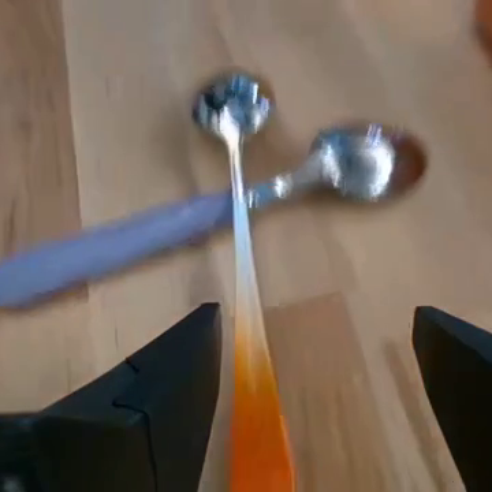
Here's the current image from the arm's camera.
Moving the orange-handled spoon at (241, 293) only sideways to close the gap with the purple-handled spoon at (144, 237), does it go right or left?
left
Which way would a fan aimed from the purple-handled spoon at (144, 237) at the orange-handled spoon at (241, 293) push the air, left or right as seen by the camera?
right
